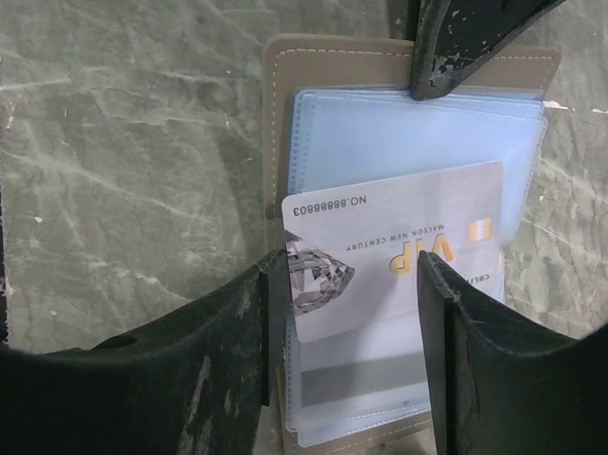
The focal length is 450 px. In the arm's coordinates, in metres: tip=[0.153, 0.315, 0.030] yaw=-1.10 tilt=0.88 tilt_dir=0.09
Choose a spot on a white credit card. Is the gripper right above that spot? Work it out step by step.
White credit card: pixel (360, 228)
Going straight down, the gripper lands at: (348, 260)
Gap right in the picture ≈ 0.004 m
Gap up in the picture ≈ 0.012 m
Picture right, in the arm's axes = (cos(yaw), sin(yaw)) = (cos(-1.10), sin(-1.10)) = (0.454, -0.891)
Picture up, in the arm's axes = (-sin(yaw), cos(yaw)) = (0.891, 0.454)
Move = gap right × picture right + gap up × picture up = 0.004 × (0.454, -0.891) + 0.012 × (0.891, 0.454) = (0.013, 0.002) m
New position = tip + move = (0.153, 0.315) + (0.013, 0.002) = (0.166, 0.317) m
Distance to move = √(0.013² + 0.002²) = 0.013 m
Lined up (within 0.02 m)? 0.013 < 0.02, so yes
